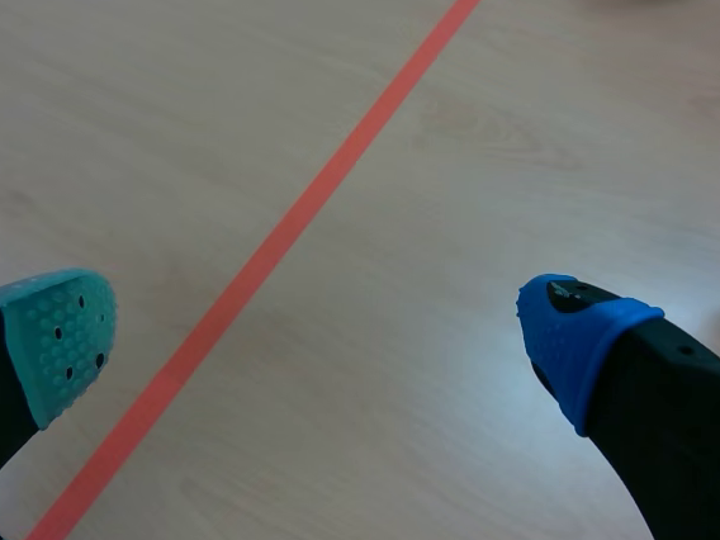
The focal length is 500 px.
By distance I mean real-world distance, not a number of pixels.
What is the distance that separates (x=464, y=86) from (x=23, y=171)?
388 millimetres

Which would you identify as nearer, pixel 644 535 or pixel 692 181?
pixel 644 535

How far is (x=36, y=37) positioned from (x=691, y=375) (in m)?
0.652

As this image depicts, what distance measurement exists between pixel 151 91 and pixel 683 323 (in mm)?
473

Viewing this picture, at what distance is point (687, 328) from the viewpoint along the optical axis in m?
0.307

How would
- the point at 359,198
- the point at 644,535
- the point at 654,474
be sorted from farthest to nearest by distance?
the point at 359,198 → the point at 644,535 → the point at 654,474

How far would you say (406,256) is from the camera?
1.158 ft

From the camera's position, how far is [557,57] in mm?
434

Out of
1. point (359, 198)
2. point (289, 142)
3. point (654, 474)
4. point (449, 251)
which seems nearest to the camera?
point (654, 474)

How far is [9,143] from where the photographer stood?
0.447m

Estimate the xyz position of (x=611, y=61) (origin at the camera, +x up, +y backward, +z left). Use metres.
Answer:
(0.180, -0.424, -0.217)

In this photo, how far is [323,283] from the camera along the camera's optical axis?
349mm

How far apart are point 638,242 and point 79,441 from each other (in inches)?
15.52

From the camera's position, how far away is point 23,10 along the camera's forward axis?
1.802 ft

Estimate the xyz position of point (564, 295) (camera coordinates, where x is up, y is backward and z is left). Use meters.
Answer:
(-0.005, -0.097, -0.040)

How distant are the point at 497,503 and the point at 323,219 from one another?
0.732ft

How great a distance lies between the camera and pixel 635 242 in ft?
1.116

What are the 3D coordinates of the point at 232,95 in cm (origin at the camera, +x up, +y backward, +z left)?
(15.8, -45.1, 11.5)

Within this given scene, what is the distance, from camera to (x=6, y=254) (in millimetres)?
387

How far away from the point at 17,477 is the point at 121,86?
1.137 feet

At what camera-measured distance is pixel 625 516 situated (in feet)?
0.858

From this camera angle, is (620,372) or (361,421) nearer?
(620,372)

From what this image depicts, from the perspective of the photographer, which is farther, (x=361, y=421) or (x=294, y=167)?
(x=294, y=167)
